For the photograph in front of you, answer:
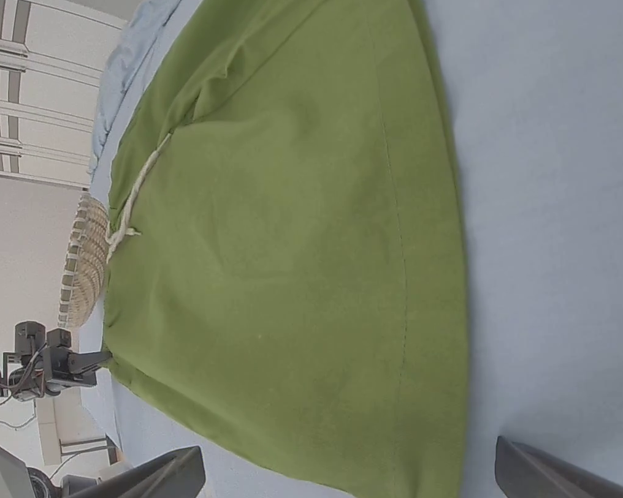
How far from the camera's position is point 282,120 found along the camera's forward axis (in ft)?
0.541

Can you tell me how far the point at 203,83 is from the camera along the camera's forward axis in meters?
0.252

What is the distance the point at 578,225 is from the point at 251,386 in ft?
0.476

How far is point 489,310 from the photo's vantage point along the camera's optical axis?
0.086 metres

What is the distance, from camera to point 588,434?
0.057 meters

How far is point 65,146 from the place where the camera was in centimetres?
174.9

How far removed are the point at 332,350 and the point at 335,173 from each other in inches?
2.81

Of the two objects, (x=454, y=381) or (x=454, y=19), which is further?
(x=454, y=19)

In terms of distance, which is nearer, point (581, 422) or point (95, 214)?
point (581, 422)

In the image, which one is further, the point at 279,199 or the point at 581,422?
the point at 279,199

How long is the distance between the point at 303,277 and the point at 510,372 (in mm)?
86

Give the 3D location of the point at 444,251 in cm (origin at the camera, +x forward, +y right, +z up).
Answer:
(9.4, 4.1, 0.0)

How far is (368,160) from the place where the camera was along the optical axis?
4.71 inches

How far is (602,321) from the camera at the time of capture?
62mm

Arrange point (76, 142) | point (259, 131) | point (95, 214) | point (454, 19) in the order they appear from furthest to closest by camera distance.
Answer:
1. point (76, 142)
2. point (95, 214)
3. point (259, 131)
4. point (454, 19)

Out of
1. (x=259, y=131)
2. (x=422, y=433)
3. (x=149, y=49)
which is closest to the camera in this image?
(x=422, y=433)

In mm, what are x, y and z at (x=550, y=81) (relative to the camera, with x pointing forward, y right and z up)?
(81, 75, 58)

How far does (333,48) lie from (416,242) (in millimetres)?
111

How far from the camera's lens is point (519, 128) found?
0.288 feet

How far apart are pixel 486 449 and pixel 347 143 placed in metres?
0.124

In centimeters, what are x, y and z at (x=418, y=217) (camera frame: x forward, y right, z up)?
(10.2, 3.5, 1.1)

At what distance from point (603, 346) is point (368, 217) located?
8.7cm

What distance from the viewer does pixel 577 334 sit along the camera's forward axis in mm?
66
